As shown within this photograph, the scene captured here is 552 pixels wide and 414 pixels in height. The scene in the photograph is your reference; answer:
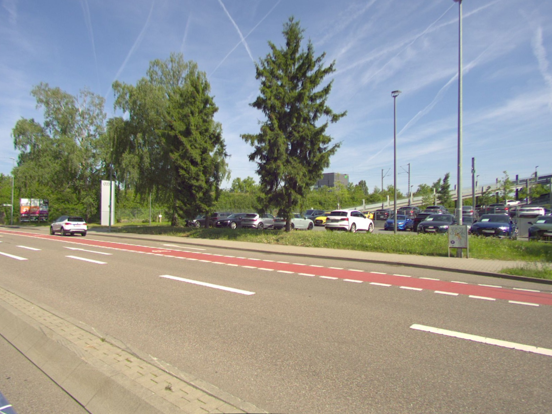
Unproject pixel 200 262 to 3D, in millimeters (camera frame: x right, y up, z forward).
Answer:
(-2648, -1898, 11976)

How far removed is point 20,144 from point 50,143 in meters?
3.16

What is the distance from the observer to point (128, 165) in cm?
2705

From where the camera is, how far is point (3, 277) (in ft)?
25.0

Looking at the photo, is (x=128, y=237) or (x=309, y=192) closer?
(x=309, y=192)

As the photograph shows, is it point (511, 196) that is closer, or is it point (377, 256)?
point (377, 256)

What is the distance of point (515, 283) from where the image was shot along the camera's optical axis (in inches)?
368

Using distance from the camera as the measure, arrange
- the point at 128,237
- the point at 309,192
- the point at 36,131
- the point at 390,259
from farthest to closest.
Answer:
the point at 36,131 → the point at 128,237 → the point at 309,192 → the point at 390,259

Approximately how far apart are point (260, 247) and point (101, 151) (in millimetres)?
33265

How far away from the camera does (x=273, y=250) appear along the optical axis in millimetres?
17190

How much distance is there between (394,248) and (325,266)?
17.6ft

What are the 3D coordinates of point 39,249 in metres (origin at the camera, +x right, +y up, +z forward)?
(-10.63, -1.88, 14.74)

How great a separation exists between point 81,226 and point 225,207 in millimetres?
41222

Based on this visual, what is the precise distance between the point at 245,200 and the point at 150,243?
153 feet

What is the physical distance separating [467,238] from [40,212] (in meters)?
57.8

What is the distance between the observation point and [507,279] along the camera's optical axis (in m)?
10.3

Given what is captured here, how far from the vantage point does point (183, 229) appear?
91.0 feet

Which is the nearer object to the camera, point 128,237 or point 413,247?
point 413,247

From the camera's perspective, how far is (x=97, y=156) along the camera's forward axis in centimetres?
4232

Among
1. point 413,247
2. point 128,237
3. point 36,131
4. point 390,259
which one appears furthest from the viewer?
point 36,131

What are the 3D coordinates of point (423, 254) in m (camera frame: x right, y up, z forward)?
(6.16, -1.94, 14.99)

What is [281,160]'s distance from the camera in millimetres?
20304

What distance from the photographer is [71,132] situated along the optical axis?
1710 inches
